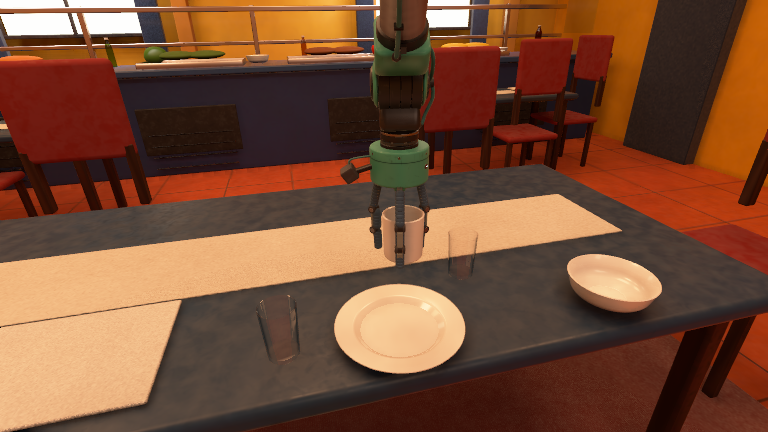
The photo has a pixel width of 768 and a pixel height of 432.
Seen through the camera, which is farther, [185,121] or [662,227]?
[185,121]

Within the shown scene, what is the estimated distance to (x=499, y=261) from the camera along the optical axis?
1021 mm

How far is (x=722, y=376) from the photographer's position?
4.741 feet

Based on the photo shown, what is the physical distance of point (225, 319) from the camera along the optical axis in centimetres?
83.4

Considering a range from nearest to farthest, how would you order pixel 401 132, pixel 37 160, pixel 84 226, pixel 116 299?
pixel 401 132 → pixel 116 299 → pixel 84 226 → pixel 37 160

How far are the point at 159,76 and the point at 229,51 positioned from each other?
59.60 inches

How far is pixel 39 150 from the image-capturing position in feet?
5.25

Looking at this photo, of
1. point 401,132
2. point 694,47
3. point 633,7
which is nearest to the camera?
point 401,132

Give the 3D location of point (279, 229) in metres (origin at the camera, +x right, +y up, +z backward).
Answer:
(-0.319, -0.041, -1.198)

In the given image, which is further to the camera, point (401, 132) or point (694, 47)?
point (694, 47)

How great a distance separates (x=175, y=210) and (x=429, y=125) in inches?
47.53

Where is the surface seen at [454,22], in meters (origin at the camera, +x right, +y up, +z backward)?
(0.943, 2.587, -5.254)

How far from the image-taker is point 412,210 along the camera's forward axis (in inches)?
28.84

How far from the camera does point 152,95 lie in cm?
365.5

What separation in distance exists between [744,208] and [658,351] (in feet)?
7.13

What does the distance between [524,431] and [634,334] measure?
788 millimetres

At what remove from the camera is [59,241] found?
1.17 m

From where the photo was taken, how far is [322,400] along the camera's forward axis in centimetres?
65.8

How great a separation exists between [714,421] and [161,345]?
1.80m

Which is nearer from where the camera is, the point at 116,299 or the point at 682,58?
the point at 116,299

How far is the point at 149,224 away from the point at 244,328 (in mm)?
679

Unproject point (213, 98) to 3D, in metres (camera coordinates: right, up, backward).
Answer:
(-1.645, 1.133, -3.791)

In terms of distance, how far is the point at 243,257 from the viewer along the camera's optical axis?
1053 millimetres
